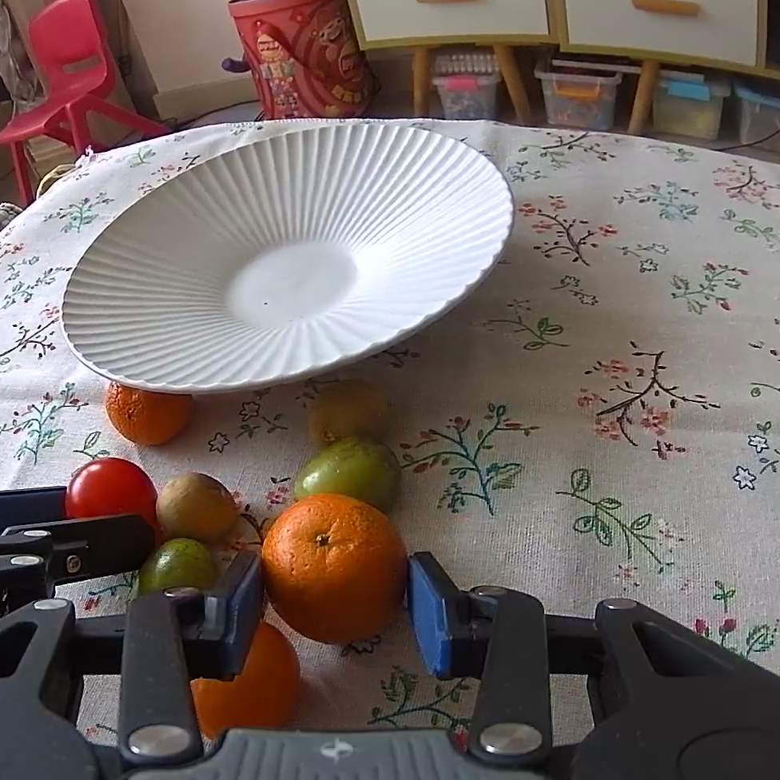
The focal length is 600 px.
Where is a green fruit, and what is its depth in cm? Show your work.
Position in the image: (359, 467)
Edges: (304, 465), (400, 479)
Apparent size = sqrt((400 - 304)^2 + (479 - 465)^2) = 97 px
Physical size: about 3.1 cm
Distance from the camera = focal length * physical size / apparent size = 600 * 3.1 / 97 = 19.2 cm
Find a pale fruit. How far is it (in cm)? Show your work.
Position in the image: (194, 507)
Edges: (156, 502), (238, 512)
Apparent size = sqrt((238 - 156)^2 + (512 - 502)^2) = 83 px
Physical size: about 2.8 cm
Distance from the camera = focal length * physical size / apparent size = 600 * 2.8 / 83 = 20.2 cm
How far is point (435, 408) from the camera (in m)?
0.219
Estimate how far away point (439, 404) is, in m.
0.219
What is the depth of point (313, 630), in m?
0.136
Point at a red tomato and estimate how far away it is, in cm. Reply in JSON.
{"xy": [105, 485], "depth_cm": 19.2}
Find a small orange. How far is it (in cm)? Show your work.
Position in the image: (332, 554)
Edges: (326, 494), (344, 642)
Apparent size = sqrt((344 - 326)^2 + (642 - 494)^2) = 149 px
Physical size: about 3.7 cm
Distance from the camera = focal length * physical size / apparent size = 600 * 3.7 / 149 = 14.9 cm
